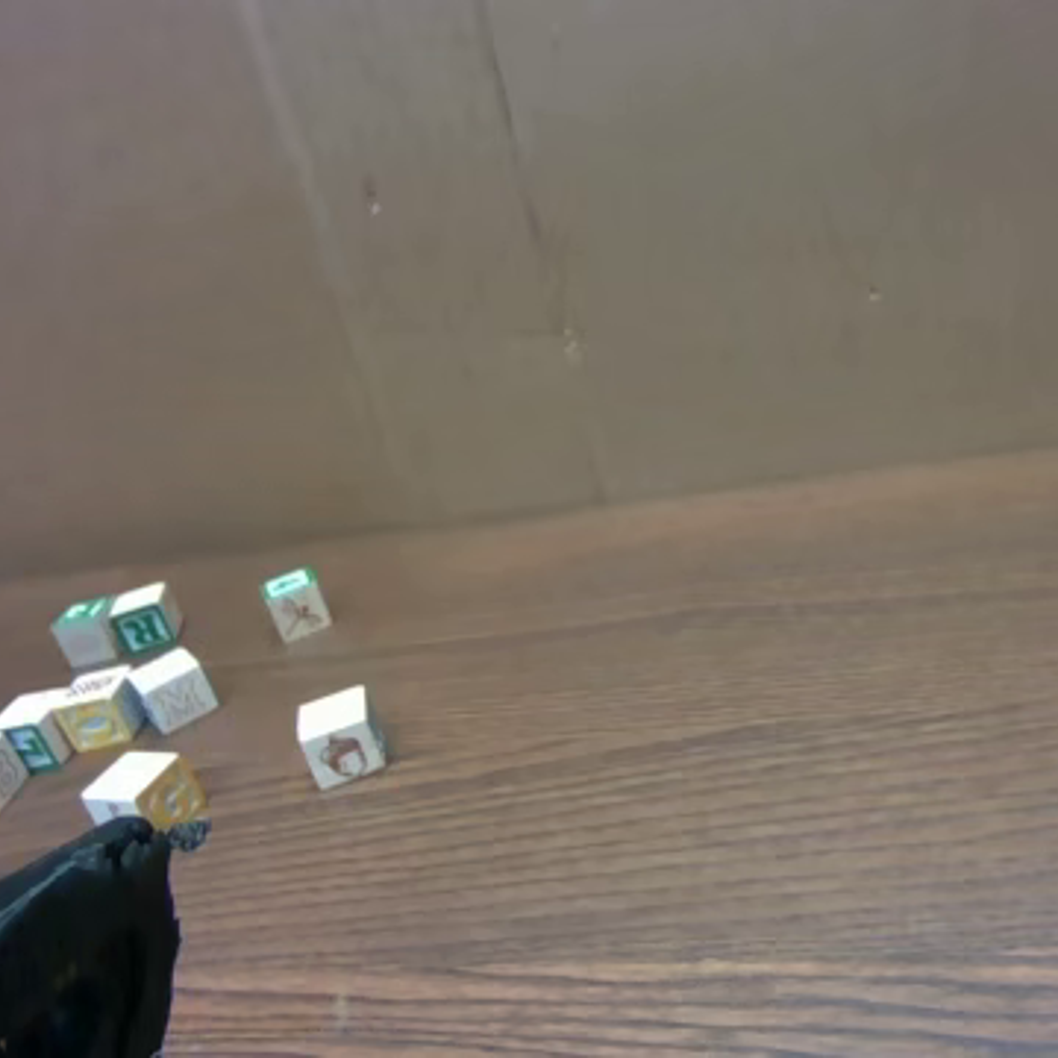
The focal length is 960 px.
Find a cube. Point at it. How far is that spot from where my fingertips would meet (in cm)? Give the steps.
Where the fingertips would meet: at (671, 876), depth: about 9.5 cm
Cube: at (345, 747), depth: about 42.1 cm
Ahead = object depth - fingertip depth = 42.1 - 9.5 = 32.6 cm
Right of the fingertips: about -14.5 cm
Down from the fingertips: about 6.3 cm
Distance = sqrt(ahead^2 + right^2 + down^2) = sqrt(32.6^2 + (-14.5)^2 + 6.3^2) = 36.2 cm
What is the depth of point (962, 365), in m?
0.582
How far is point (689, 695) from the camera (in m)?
0.435
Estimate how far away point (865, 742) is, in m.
0.381
